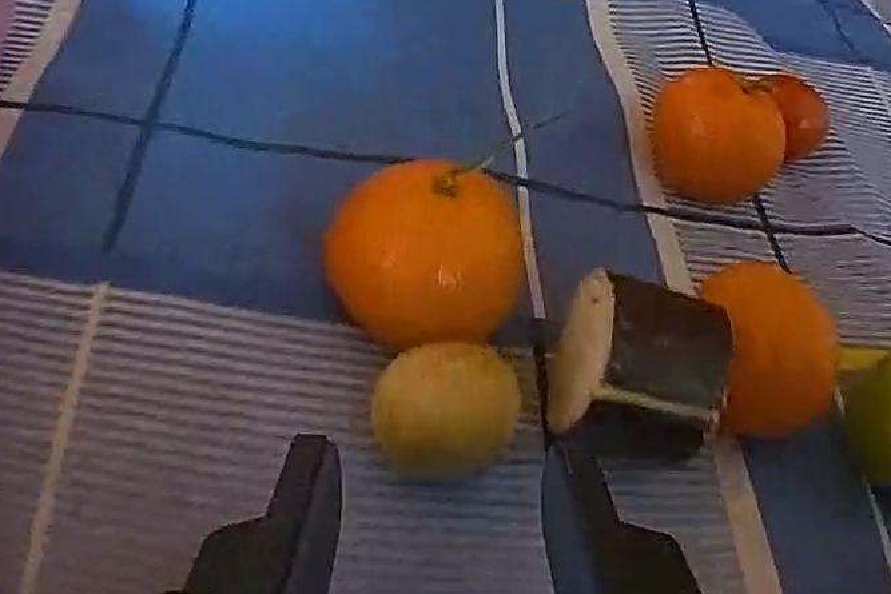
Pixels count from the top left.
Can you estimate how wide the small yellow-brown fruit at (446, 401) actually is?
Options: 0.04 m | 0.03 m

0.03 m

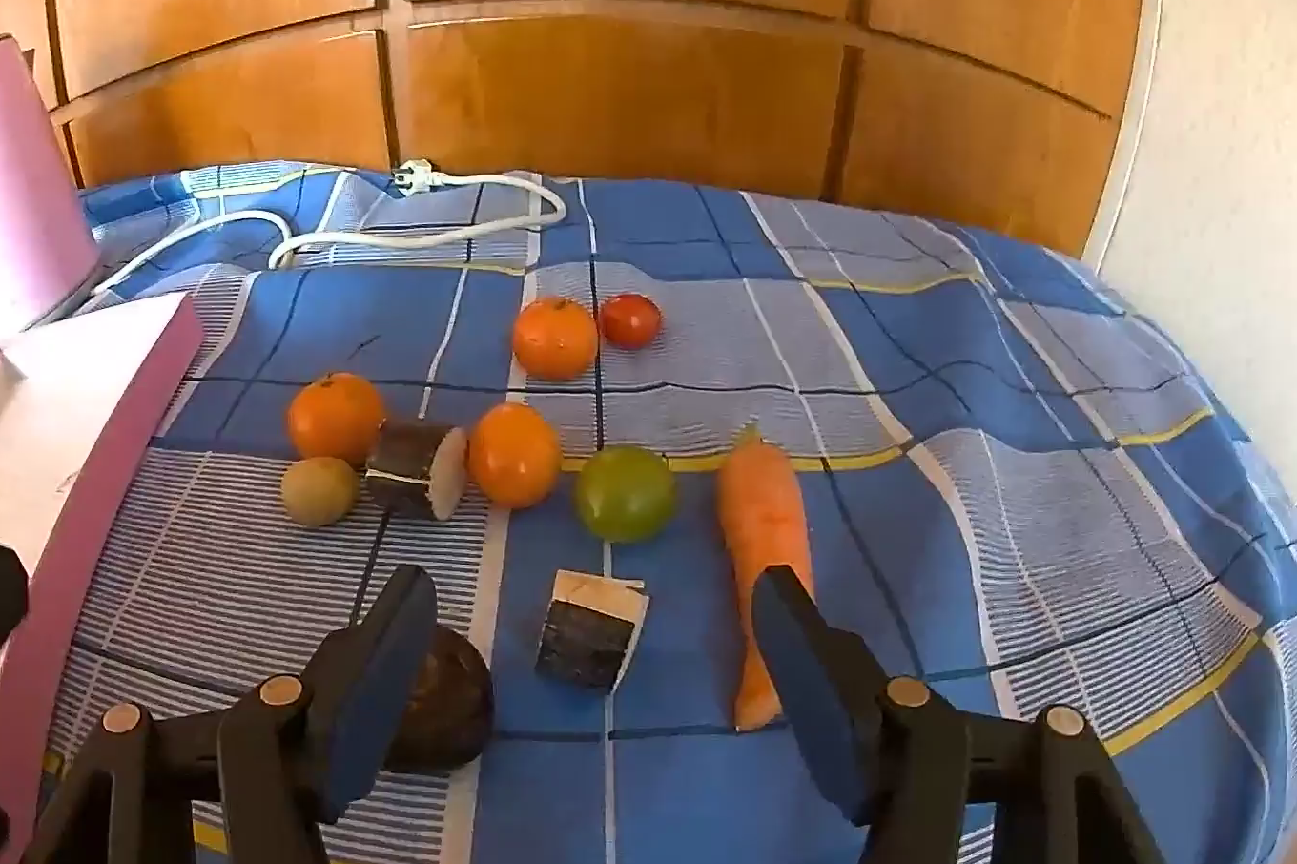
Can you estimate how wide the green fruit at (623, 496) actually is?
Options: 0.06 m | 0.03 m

0.03 m

